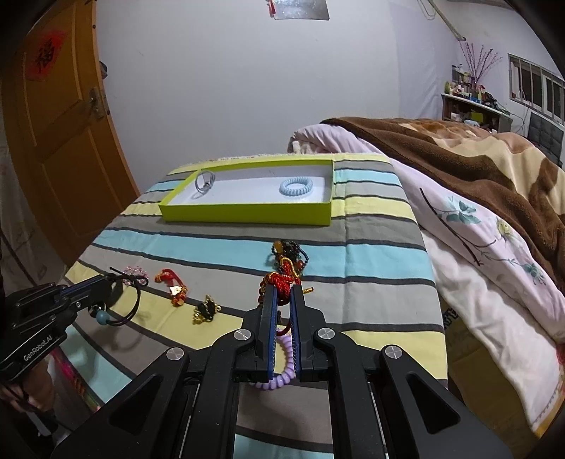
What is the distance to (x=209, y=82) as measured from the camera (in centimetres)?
100.7

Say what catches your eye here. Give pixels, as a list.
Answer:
- red knotted bracelet [280,282]

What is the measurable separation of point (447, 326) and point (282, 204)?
375mm

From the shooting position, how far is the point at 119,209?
39.04 inches

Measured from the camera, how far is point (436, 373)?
0.367ft

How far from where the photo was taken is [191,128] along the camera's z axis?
1.150 meters

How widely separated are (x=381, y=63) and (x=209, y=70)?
125.8 centimetres

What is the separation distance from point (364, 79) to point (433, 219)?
144.3 cm

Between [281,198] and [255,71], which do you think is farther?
[255,71]

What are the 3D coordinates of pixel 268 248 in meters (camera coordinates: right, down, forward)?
(-0.014, 0.014, 0.256)

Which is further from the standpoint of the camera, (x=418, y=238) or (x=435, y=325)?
(x=418, y=238)

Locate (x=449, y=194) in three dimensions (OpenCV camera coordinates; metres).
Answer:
(0.364, -0.093, 0.358)

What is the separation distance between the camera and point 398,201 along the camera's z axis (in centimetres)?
28.8

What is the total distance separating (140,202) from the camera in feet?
1.418

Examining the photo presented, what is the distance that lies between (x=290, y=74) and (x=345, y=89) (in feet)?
1.382

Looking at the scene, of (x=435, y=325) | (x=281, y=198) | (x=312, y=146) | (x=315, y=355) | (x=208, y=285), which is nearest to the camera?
(x=315, y=355)

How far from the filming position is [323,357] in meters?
0.065

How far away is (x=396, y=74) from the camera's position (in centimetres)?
120.5
